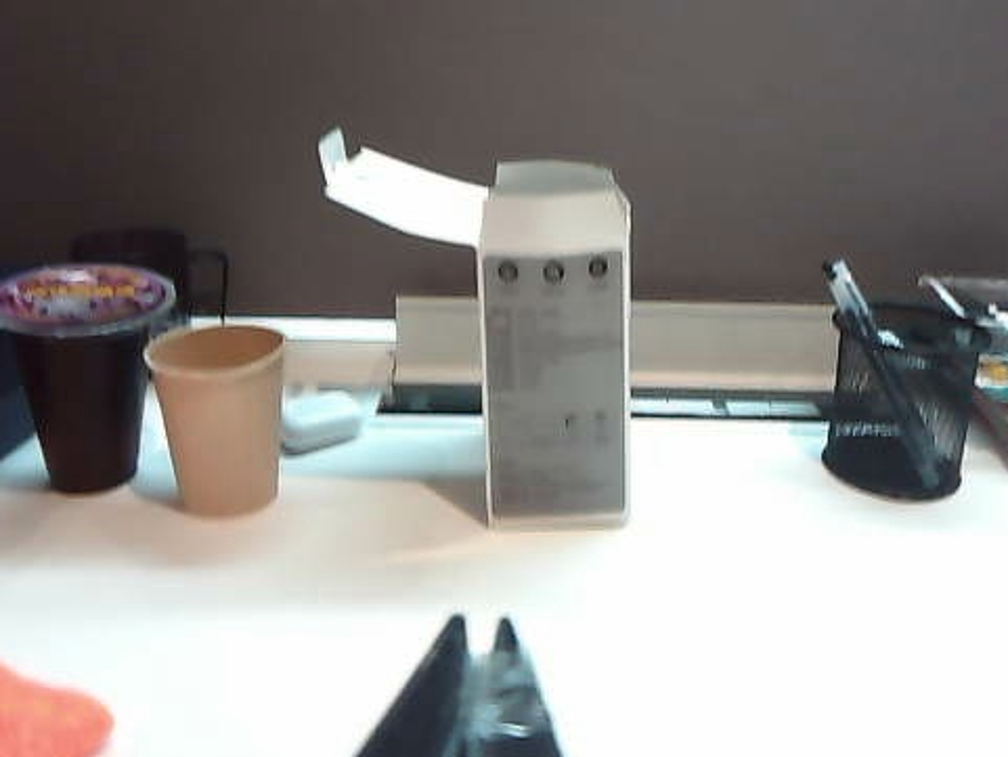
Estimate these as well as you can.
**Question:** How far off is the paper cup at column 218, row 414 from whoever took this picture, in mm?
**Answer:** 509 millimetres

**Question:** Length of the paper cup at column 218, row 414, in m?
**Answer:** 0.106 metres

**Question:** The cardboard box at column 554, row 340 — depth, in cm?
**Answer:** 49.5 centimetres

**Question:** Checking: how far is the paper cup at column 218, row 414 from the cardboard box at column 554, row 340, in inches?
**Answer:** 7.3 inches

